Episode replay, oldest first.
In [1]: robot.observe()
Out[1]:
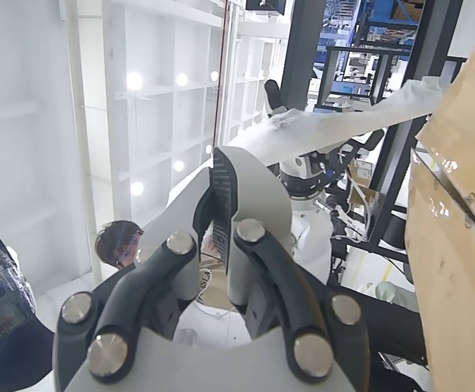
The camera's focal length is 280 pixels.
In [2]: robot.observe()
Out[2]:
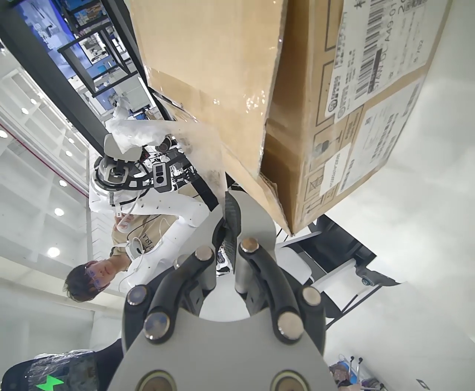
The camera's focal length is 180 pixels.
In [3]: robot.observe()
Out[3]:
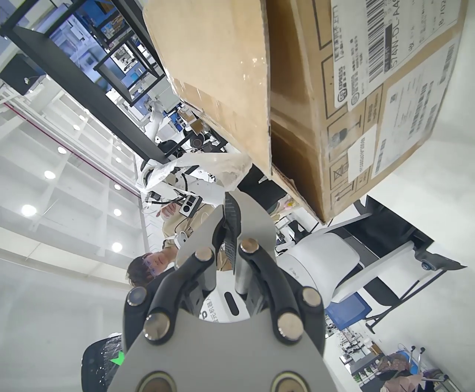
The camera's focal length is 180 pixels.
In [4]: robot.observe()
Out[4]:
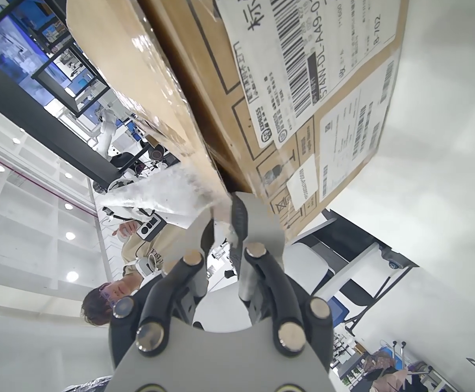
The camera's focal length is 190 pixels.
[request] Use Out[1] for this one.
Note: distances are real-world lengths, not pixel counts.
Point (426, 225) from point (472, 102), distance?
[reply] About 12.3 cm apart.
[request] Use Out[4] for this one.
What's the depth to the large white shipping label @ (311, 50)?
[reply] 8.2 cm from the camera.
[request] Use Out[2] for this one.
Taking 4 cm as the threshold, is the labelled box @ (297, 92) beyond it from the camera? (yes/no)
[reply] yes
